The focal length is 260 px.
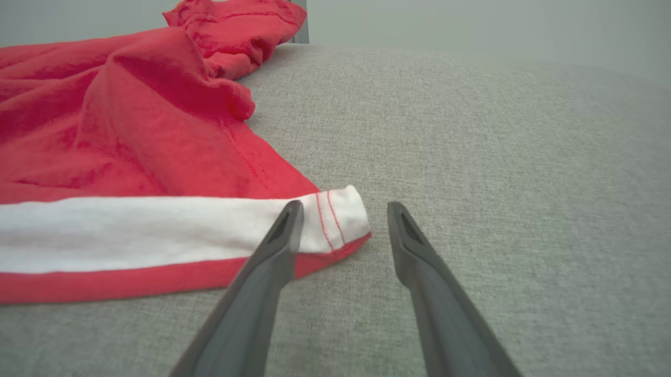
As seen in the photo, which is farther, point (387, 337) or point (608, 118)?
point (608, 118)

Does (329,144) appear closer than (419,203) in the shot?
No

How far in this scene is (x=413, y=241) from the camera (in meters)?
0.087

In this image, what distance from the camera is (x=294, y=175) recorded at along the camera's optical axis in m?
0.138

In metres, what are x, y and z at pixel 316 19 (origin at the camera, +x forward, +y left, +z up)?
(0.530, 0.037, 0.349)

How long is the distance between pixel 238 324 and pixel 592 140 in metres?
0.236

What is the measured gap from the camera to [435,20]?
19.97 inches

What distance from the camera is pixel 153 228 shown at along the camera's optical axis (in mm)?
103

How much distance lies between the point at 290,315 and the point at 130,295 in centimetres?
6.7

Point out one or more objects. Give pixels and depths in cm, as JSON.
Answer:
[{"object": "garment", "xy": [335, 217], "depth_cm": 10.5}]

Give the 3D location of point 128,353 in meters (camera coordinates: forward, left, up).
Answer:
(0.090, 0.075, -0.060)

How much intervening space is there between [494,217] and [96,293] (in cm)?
17.8

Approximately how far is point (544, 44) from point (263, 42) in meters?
0.600

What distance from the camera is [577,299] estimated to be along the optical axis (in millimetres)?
102

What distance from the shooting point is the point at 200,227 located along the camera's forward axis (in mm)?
103

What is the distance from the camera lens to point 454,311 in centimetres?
6.1

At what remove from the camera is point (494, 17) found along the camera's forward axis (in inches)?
19.31
